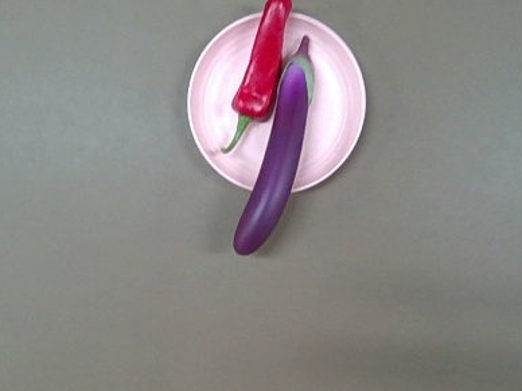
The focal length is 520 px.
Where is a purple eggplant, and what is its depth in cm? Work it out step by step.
Pixel: (273, 187)
Opposite edges: (251, 253), (309, 56)
Size in the image = sqrt((309 - 251)^2 + (253 - 56)^2) = 205 px
Physical size ≈ 22.8 cm
Distance = focal length * physical size / size in the image = 520 * 22.8 / 205 = 57.8 cm
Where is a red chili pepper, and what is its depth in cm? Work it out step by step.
Pixel: (254, 97)
Opposite edges: (246, 68), (278, 79)
Size in the image = sqrt((278 - 246)^2 + (79 - 68)^2) = 34 px
Physical size ≈ 3.6 cm
Distance = focal length * physical size / size in the image = 520 * 3.6 / 34 = 55.1 cm
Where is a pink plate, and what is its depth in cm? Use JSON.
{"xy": [335, 117], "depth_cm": 59.6}
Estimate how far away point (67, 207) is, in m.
0.624
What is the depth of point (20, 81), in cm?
60.6
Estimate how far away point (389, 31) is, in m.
0.594
